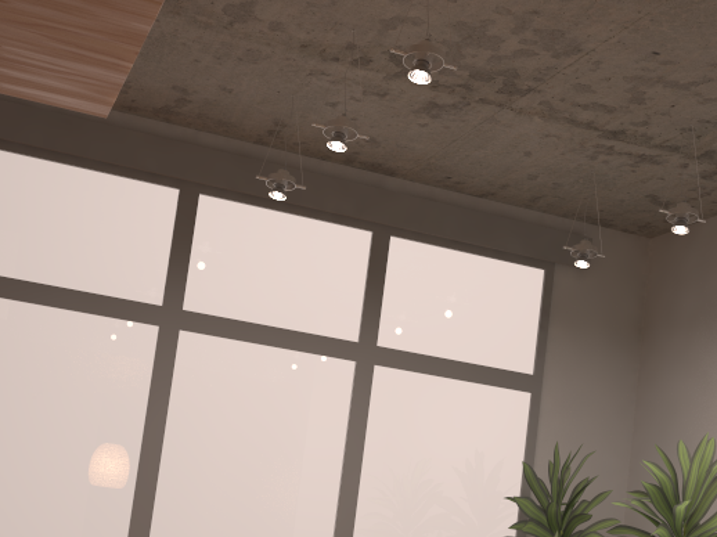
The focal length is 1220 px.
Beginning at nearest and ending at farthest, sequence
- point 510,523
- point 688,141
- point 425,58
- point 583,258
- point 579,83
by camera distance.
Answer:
point 425,58, point 579,83, point 688,141, point 583,258, point 510,523

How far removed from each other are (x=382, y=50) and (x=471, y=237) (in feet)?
6.00

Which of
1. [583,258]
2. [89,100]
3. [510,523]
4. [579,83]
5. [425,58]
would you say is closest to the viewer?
[89,100]

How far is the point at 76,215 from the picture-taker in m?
5.92

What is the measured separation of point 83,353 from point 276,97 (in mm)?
1508

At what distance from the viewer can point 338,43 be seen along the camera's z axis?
16.2ft

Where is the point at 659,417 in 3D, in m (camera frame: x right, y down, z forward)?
(1.63, 0.80, 6.52)

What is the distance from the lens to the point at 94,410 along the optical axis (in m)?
5.79

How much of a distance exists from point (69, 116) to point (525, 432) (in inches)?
111

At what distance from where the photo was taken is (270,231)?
20.5 ft

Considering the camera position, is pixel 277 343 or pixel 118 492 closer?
pixel 118 492

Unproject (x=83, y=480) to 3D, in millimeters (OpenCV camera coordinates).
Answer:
(-1291, 998, 5712)

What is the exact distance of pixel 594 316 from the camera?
22.3ft

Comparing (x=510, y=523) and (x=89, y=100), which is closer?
(x=89, y=100)

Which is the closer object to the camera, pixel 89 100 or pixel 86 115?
pixel 89 100

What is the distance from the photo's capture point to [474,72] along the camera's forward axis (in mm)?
5034

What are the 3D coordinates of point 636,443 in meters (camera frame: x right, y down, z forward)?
(1.54, 0.97, 6.69)

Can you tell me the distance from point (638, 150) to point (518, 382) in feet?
5.01

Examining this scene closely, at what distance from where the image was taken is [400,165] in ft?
20.7

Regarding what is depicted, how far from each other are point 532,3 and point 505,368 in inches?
103

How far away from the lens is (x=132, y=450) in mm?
5810

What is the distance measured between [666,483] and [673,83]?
160 centimetres

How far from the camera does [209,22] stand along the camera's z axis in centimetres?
491
